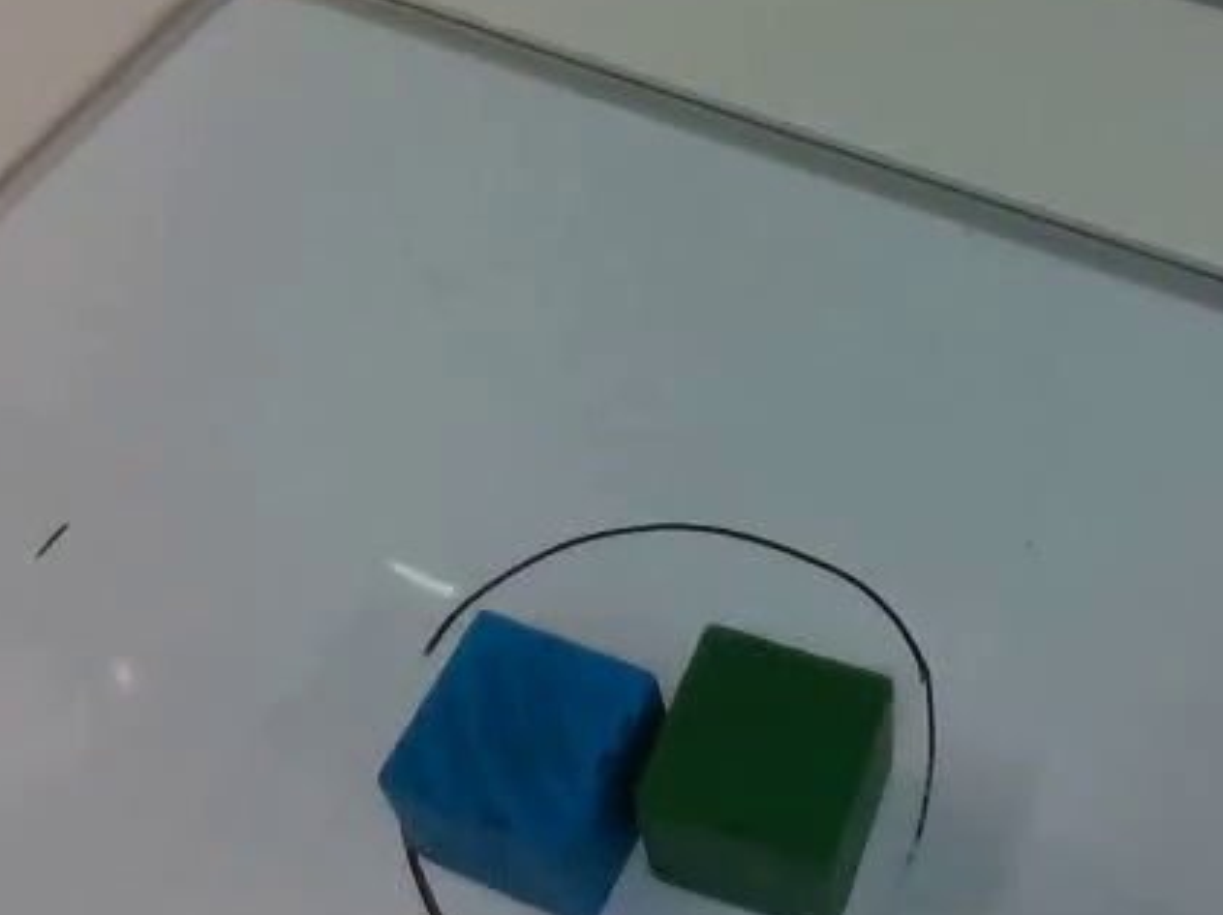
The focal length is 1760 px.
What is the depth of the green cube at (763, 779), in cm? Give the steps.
Real size ≈ 6.5 cm
Edges: (725, 899), (806, 651)
Size in the image = √((806 − 725)² + (899 − 651)²) = 261 px
Distance = focal length × real size / size in the image = 1760 × 6.5 / 261 = 43.8 cm
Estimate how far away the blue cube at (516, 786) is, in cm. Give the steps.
Real size ≈ 6.2 cm
Edges: (477, 878), (576, 646)
Size in the image = √((576 − 477)² + (878 − 646)²) = 252 px
Distance = focal length × real size / size in the image = 1760 × 6.2 / 252 = 43.3 cm
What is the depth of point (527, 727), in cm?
41.7
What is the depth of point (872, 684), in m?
0.420
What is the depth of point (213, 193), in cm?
59.9
